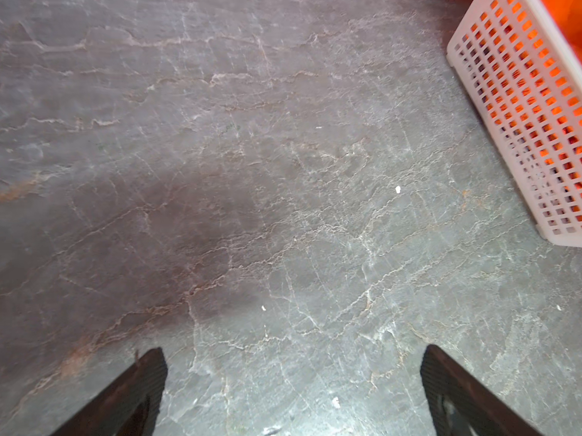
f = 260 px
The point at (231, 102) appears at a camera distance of 8.8 inches.
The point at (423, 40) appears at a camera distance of 13.7 inches.
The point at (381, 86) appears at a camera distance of 11.6 inches.
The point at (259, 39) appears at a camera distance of 9.9 inches.
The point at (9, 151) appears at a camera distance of 6.4 inches.
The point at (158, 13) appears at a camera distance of 8.8 inches.
